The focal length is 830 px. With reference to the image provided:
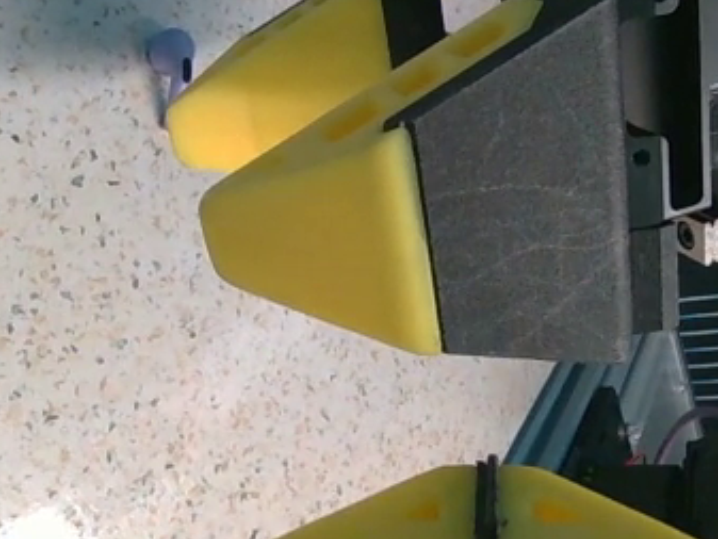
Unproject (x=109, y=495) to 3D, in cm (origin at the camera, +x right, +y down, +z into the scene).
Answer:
(-6.9, 6.3, 24.8)

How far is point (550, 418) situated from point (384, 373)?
0.187 meters

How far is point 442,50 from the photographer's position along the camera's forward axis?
0.417 feet

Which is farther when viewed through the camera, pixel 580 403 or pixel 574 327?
pixel 580 403

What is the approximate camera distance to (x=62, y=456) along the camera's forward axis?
237mm

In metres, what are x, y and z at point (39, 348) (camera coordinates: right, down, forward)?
(-0.083, 0.020, 0.234)

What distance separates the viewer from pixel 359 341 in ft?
1.148

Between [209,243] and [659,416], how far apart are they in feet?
2.083

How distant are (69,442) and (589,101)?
0.180 metres

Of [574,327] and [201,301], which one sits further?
[201,301]

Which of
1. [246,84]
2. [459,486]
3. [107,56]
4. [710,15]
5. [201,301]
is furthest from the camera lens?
[201,301]

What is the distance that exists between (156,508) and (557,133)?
7.53 inches

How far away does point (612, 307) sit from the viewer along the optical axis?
12.8 centimetres

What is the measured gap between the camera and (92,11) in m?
0.256

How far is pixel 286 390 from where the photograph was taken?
0.312 m

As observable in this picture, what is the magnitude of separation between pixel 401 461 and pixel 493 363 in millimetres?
102

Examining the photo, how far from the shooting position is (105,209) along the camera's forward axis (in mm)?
255

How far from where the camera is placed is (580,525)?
0.077 metres

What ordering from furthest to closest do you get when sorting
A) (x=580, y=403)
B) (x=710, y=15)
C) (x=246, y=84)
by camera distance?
(x=580, y=403) > (x=246, y=84) > (x=710, y=15)

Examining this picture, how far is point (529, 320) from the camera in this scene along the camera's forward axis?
125 millimetres

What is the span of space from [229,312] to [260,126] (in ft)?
0.335

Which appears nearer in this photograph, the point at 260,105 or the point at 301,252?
the point at 301,252

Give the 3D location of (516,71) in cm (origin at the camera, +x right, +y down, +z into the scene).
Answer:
(2.2, -2.7, 11.1)
